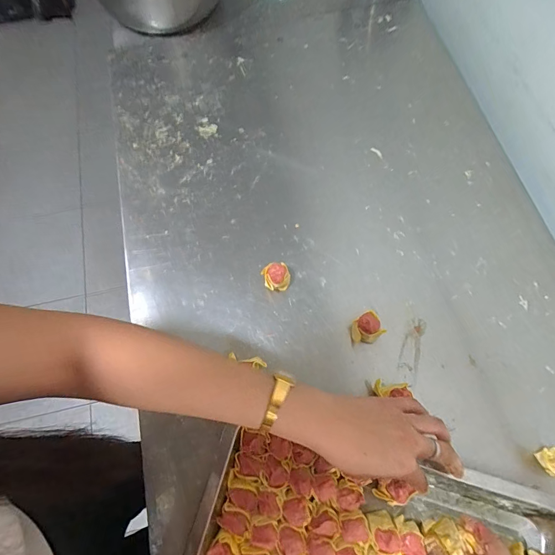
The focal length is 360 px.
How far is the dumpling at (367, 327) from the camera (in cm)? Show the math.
Edge pixels: (351, 339), (380, 320)
Real span ≈ 4.5 cm
Span in the image = √((380 − 351)² + (339 − 320)²) = 35 px
Depth = focal length × real span ÷ span in the image = 360 × 4.5 ÷ 35 = 46.3 cm
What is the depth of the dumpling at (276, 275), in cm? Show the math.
Edge pixels: (260, 274), (290, 274)
Real span ≈ 4.0 cm
Span in the image = 290 − 260 = 30 px
Depth = focal length × real span ÷ span in the image = 360 × 4.0 ÷ 30 = 48.0 cm
